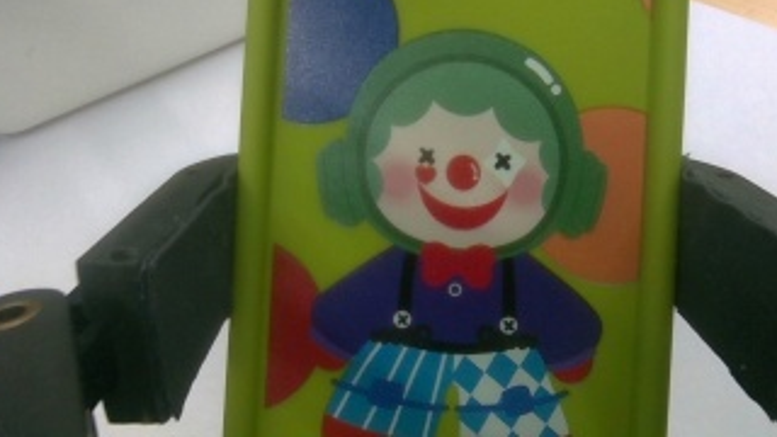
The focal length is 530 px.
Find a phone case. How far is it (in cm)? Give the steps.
Position in the image: (462, 146)
Opposite edges: (244, 135), (679, 156)
Size in the image = √((679 - 244)² + (156 - 135)²) = 436 px
Physical size ≈ 6.8 cm
Distance from the camera = focal length × physical size / size in the image = 530 × 6.8 / 436 = 8.3 cm
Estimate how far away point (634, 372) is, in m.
0.082
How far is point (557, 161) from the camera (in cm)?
8.2
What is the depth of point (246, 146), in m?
0.083
